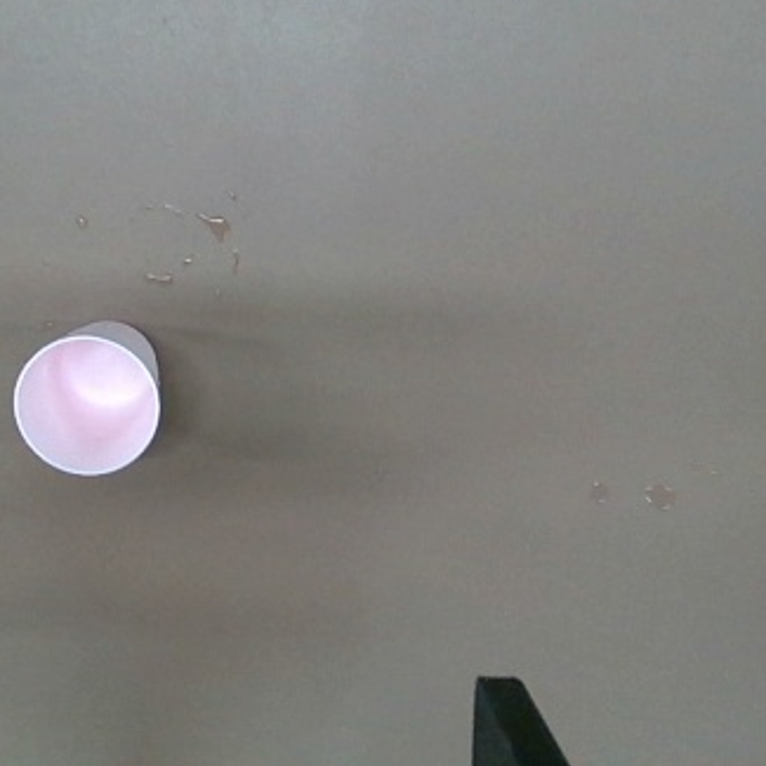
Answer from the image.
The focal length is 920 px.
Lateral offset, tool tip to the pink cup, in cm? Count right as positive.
-9.9
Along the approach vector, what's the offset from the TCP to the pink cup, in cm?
39.3
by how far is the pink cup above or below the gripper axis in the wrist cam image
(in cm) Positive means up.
+0.5
